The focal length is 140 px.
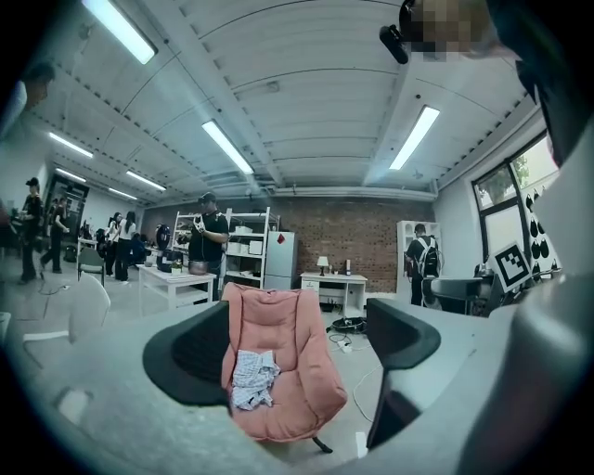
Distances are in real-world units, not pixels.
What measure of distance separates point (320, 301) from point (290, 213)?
214.4 cm

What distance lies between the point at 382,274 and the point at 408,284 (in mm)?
631

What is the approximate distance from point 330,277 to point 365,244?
3.803ft

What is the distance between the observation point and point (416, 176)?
2016mm

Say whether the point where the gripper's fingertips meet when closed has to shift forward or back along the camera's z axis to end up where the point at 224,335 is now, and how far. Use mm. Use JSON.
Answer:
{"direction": "back", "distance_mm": 45}

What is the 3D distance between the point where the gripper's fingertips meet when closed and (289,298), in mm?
900

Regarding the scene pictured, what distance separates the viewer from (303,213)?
3364 millimetres

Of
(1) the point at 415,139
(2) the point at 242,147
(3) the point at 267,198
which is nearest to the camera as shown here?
(1) the point at 415,139

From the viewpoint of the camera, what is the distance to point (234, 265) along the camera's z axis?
3.215 m

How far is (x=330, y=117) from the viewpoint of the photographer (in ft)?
5.207

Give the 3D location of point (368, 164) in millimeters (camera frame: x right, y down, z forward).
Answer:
(1341, -1346, 2466)

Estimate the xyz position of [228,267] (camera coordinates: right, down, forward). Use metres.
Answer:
(-1.694, 0.838, 3.052)

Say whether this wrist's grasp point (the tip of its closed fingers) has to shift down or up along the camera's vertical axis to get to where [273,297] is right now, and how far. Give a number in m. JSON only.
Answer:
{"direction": "down", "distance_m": 0.389}

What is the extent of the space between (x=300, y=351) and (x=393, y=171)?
3.367m

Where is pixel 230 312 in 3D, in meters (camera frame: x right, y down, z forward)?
(-0.422, 0.484, 0.729)

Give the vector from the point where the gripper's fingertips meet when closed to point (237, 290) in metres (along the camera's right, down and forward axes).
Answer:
(-0.441, 0.348, 0.760)

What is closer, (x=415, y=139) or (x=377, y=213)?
(x=415, y=139)

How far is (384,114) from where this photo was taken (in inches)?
53.91

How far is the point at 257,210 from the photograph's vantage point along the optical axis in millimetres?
2916

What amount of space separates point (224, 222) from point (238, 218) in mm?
1640

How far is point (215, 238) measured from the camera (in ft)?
4.794

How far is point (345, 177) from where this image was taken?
10.046ft

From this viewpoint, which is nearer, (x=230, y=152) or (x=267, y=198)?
(x=230, y=152)

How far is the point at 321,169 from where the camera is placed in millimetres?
2852

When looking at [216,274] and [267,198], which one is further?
[267,198]

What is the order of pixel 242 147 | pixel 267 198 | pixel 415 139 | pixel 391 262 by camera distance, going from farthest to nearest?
pixel 267 198 > pixel 391 262 > pixel 242 147 > pixel 415 139

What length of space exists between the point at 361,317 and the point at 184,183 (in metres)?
5.386
